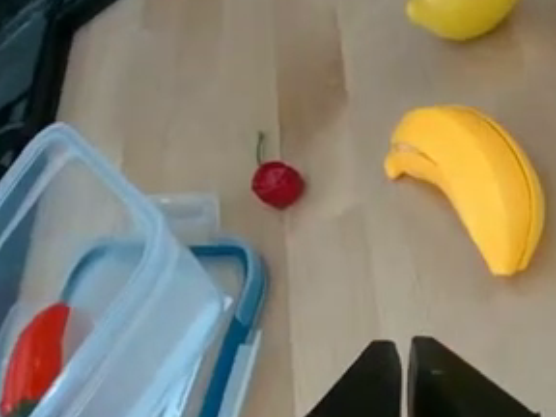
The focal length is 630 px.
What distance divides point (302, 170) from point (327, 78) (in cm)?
6.3

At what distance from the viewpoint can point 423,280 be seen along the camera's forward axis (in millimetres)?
261

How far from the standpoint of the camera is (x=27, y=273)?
0.432 metres

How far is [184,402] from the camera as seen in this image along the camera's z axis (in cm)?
30.2

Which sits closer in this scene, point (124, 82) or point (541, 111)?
point (541, 111)

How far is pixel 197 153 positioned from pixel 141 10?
22.7 cm

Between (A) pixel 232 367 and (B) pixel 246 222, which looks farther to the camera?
(B) pixel 246 222

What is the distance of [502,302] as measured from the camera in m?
0.233

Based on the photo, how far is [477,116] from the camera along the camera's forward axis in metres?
0.252

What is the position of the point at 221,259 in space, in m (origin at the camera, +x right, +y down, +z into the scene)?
(-0.030, 0.028, 0.343)

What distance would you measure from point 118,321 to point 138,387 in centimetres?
5.3

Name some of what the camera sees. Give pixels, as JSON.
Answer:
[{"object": "clear tupperware", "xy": [53, 340]}]

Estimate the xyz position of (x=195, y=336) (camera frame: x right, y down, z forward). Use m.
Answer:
(-0.039, 0.062, 0.303)

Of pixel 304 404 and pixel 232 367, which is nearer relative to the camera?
pixel 304 404

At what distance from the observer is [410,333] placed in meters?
0.252

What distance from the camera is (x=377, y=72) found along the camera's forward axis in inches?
13.63

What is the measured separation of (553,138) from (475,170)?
4.7 cm

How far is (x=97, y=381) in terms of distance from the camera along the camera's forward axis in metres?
0.261
